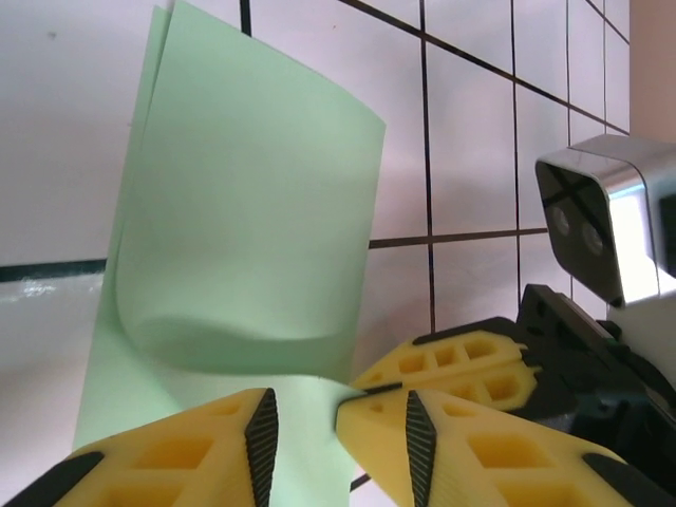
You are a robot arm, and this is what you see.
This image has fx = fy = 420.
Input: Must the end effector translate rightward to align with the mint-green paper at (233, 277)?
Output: no
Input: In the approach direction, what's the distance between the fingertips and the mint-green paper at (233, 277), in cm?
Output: 4.9 centimetres
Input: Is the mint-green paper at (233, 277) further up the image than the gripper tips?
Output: yes
